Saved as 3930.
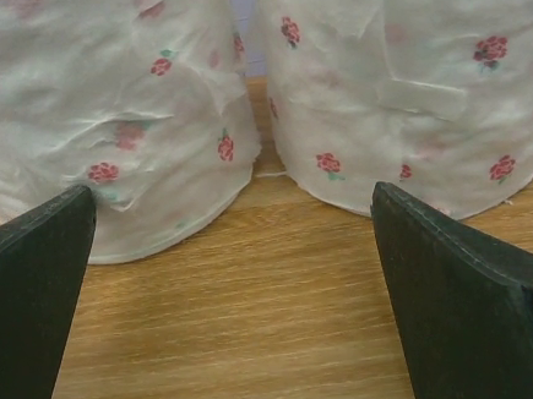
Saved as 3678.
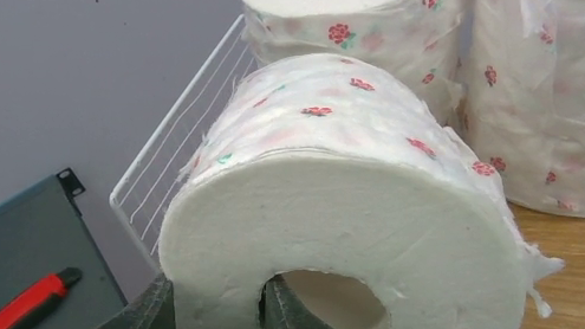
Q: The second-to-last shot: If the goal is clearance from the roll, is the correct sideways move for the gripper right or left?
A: right
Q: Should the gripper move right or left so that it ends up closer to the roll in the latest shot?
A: right
